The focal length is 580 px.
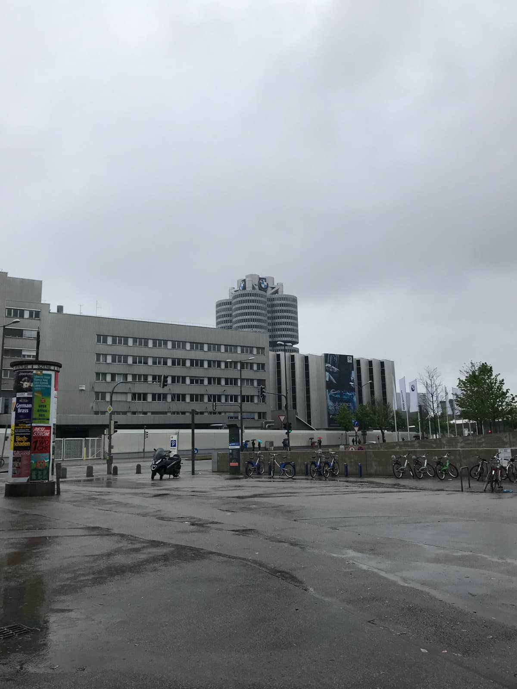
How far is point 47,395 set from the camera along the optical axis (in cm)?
1997

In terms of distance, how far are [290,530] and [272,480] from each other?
56.4 ft

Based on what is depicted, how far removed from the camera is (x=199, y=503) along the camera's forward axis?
1702 cm

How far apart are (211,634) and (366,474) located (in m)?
25.3

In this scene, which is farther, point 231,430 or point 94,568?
point 231,430

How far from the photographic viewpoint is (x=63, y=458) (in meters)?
59.4

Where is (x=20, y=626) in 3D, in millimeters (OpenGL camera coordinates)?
(-2293, -2717, -5551)

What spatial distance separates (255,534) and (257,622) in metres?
5.48

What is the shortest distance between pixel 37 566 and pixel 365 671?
5.55 meters

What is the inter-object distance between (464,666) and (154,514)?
10734 mm

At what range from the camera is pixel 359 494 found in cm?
1928

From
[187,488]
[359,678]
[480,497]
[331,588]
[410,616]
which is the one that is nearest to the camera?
[359,678]

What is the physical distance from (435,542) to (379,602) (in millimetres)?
4153

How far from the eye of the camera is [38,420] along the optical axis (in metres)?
19.7

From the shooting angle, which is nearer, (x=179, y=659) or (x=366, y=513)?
(x=179, y=659)

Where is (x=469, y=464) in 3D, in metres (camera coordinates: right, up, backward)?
(9.03, -5.14, -24.66)

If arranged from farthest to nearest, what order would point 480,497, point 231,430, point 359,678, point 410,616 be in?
point 231,430 > point 480,497 > point 410,616 > point 359,678

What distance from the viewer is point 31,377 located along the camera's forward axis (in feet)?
64.8

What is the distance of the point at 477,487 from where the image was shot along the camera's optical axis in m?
21.2

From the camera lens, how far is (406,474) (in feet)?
87.5

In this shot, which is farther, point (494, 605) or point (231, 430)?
point (231, 430)

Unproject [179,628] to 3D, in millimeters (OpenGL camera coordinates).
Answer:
(-752, -2703, -5480)

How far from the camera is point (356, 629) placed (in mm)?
5438
